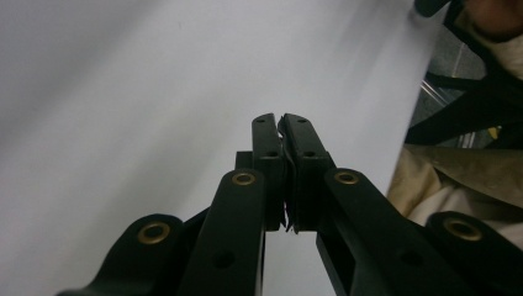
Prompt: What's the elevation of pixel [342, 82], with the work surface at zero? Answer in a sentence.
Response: Its height is 0.0cm.

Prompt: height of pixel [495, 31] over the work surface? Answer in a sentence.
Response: Its height is 4.9cm.

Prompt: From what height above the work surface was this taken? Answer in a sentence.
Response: The camera is at 17.7cm.

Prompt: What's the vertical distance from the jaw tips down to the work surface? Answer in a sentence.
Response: I'd estimate 8.0cm.

